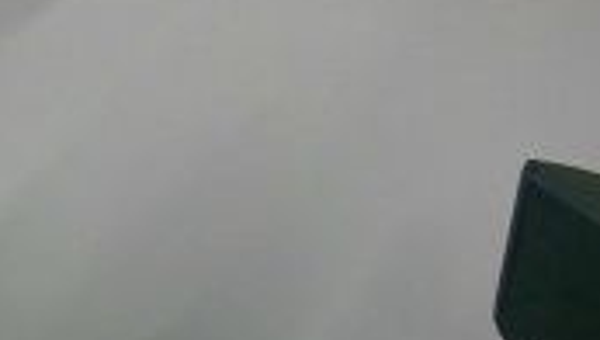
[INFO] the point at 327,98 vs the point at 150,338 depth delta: 4.0cm.
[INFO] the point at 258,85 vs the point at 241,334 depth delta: 3.8cm.
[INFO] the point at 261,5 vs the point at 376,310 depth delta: 4.8cm.
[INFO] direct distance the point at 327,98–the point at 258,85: 1.5cm.
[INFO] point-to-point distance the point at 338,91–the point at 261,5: 3.3cm.
